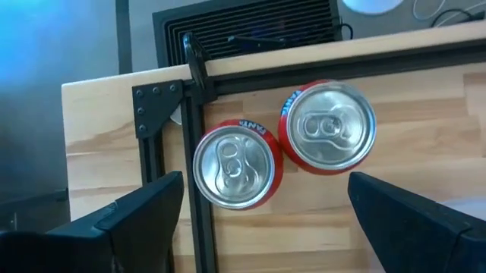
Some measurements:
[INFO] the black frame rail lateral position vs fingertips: 108 mm left
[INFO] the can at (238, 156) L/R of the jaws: left
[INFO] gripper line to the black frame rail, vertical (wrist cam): 5 mm up
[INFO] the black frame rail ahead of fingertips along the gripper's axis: 175 mm
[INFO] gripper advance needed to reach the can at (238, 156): 49 mm
